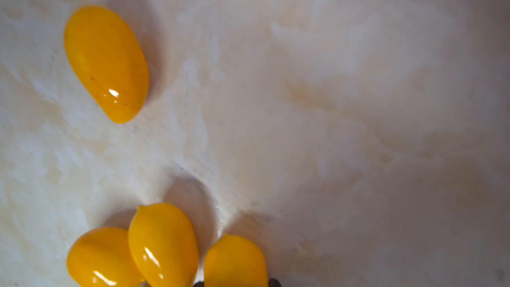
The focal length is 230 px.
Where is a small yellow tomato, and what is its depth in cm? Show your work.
Position in the image: (105, 55)
Opposite edges: (80, 80), (138, 42)
Size in the image = sqrt((138 - 80)^2 + (80 - 42)^2) = 69 px
Actual size ≈ 2.5 cm
Distance = focal length * actual size / size in the image = 230 * 2.5 / 69 = 8.3 cm
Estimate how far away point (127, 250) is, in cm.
9.6
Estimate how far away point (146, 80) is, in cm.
9.1
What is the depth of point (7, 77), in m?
0.121
